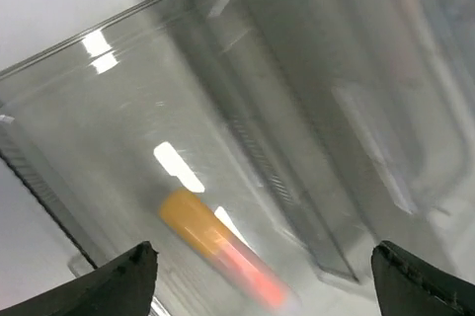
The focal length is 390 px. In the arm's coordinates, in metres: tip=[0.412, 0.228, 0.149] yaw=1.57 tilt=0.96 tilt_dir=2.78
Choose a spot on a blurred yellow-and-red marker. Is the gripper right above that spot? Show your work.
Blurred yellow-and-red marker: at (225, 251)
Where the gripper would land: (193, 233)
Error right in the image ≈ 0.022 m
Error up in the image ≈ -0.012 m
Image right, in the arm's axes = (cos(yaw), sin(yaw)) = (cos(1.57), sin(1.57)) = (0.001, 1.000)
Image up, in the arm's axes = (-sin(yaw), cos(yaw)) = (-1.000, 0.001)
Move = error right × image right + error up × image up = 0.022 × (0.001, 1.000) + (-0.012) × (-1.000, 0.001) = (0.012, 0.022) m
New position = tip + move = (0.412, 0.228) + (0.012, 0.022) = (0.424, 0.250) m
Length of the move = √(0.012² + 0.022²) = 0.025 m
Lined up (within 0.02 m)? 0.025 ≥ 0.02, so no
